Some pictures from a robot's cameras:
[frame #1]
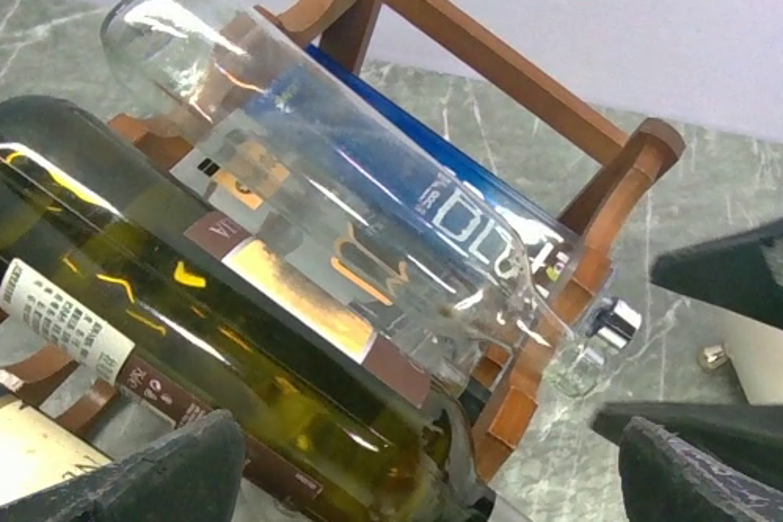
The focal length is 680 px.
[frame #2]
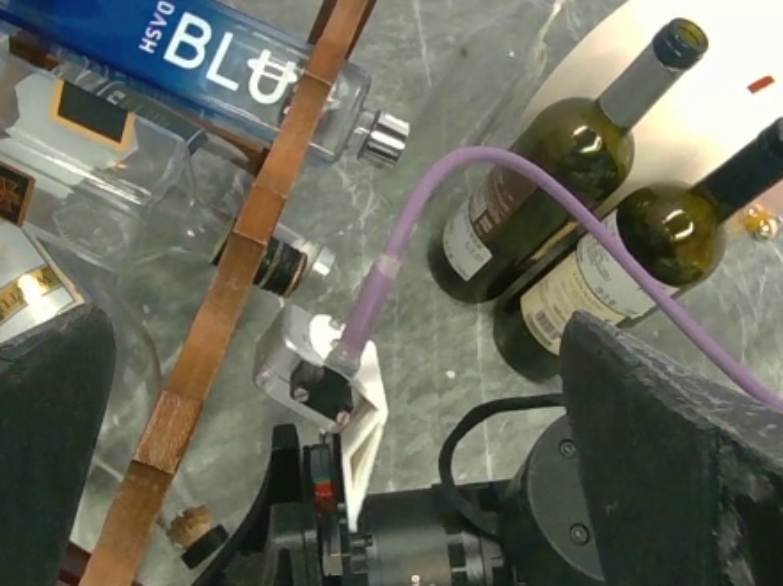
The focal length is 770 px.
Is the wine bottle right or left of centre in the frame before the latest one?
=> left
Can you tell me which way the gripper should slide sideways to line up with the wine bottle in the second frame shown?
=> right
